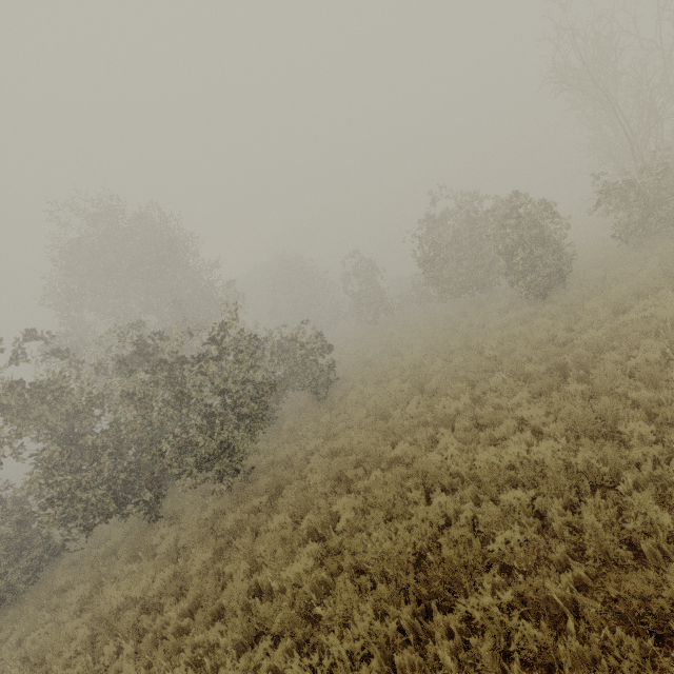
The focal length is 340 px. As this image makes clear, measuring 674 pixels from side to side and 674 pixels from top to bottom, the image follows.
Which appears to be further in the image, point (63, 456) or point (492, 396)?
point (63, 456)

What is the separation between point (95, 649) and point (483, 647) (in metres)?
7.79

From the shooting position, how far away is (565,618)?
3848 millimetres

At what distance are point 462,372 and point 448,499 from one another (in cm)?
554

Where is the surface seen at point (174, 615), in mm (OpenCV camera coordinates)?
(-3206, 5489, 6641)

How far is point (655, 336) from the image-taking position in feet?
26.8

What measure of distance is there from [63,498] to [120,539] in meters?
2.82

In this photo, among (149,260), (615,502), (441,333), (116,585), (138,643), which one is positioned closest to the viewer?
(615,502)

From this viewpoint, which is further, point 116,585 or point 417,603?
point 116,585

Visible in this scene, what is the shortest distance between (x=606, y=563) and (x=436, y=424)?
194 inches

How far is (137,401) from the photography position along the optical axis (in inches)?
415

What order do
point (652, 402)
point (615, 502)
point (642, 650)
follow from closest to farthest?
point (642, 650), point (615, 502), point (652, 402)

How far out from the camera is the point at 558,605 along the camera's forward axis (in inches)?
153

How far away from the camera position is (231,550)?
8.49 meters

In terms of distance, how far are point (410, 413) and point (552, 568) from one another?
236 inches

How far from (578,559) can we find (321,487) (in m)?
5.84

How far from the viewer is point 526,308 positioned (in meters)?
13.8

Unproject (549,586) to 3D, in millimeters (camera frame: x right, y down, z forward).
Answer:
(2406, 2823, 3820)

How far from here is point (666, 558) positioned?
3871 mm

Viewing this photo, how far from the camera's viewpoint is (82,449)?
37.8ft

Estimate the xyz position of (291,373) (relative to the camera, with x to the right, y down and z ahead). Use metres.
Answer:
(-2.17, 1.72, 15.95)

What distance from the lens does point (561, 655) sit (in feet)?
10.9
